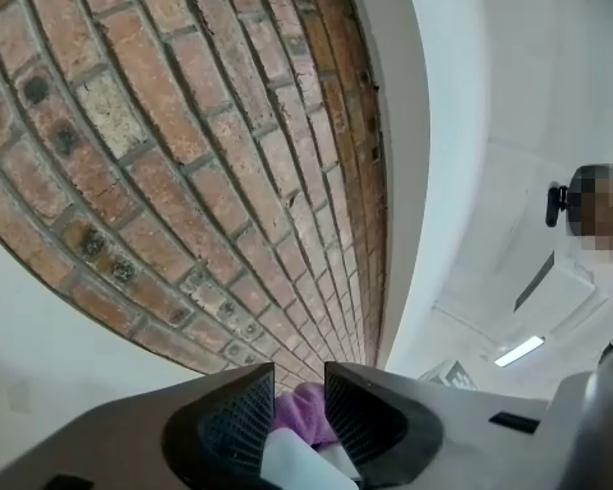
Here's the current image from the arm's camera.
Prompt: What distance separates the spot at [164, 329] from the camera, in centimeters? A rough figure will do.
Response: Somewhere near 26 cm.

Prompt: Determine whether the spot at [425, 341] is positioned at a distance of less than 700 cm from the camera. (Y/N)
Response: Y.

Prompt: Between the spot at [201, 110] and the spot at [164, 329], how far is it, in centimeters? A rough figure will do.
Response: Somewhere around 34 cm.

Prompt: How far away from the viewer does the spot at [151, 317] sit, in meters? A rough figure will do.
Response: Estimated at 0.24 m.

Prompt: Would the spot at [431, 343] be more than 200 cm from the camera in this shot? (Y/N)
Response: Y.

